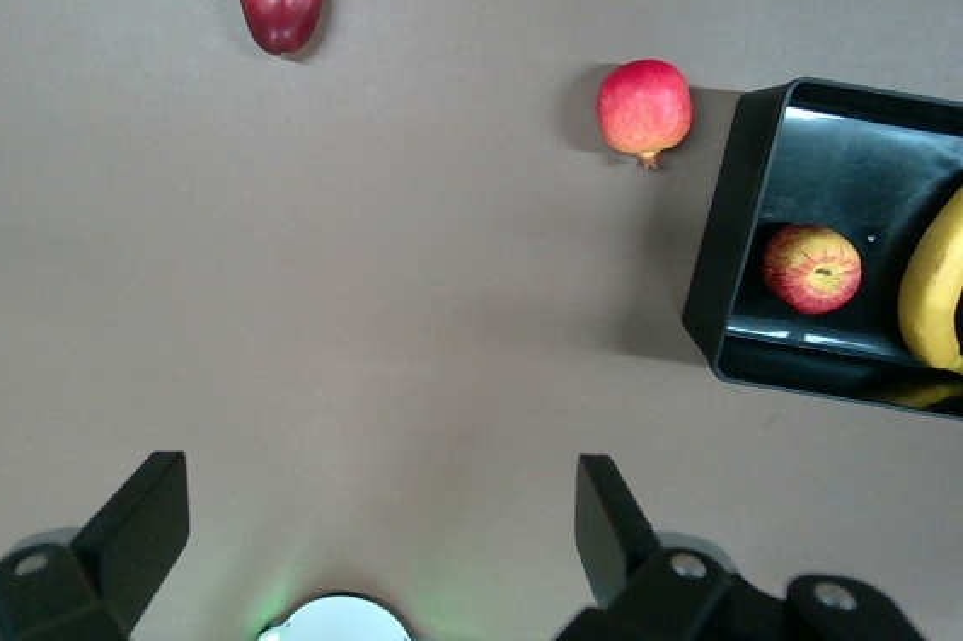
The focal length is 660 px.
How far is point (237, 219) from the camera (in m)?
0.62
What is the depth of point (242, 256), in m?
0.63
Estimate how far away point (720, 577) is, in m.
0.10
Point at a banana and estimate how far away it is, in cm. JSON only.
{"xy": [933, 292], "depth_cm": 57.0}
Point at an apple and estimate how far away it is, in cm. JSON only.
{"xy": [812, 270], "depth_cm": 54.2}
